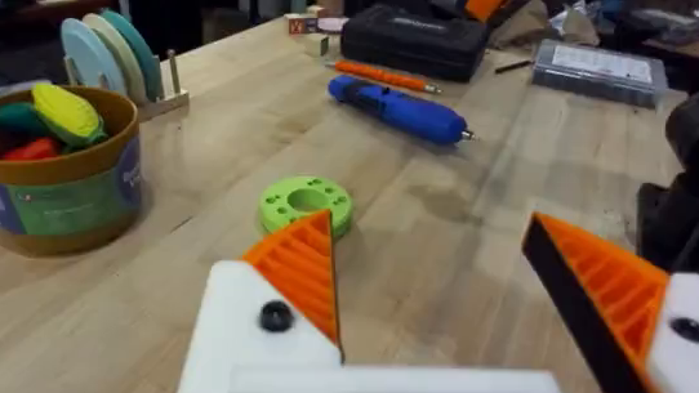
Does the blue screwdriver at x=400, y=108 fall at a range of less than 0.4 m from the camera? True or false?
False.

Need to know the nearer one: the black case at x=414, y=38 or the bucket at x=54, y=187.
bucket

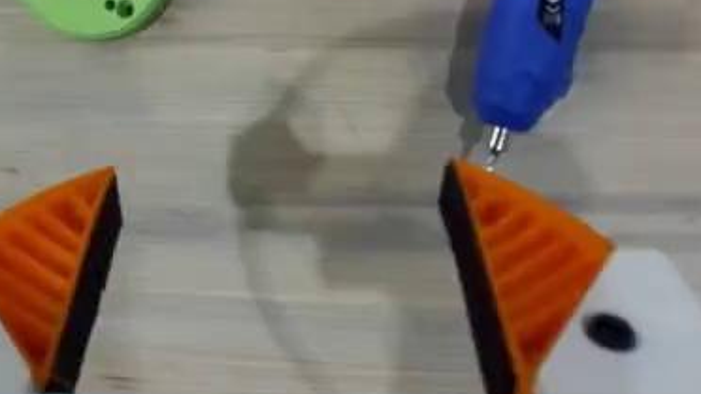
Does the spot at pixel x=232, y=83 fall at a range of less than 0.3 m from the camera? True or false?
False.

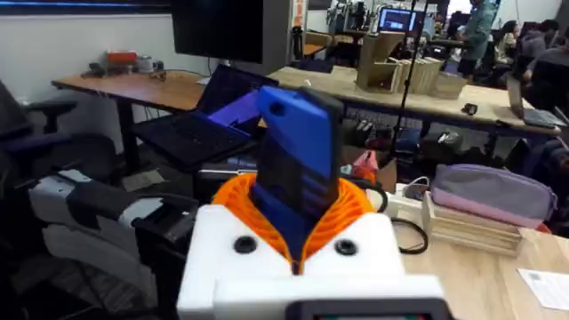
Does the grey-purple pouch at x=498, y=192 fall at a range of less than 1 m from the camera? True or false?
True.

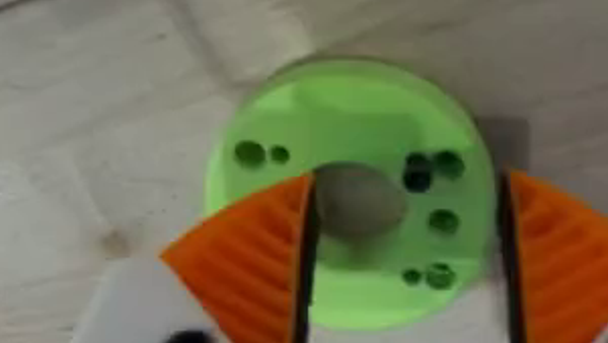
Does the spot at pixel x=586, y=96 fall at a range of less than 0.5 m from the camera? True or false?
True.

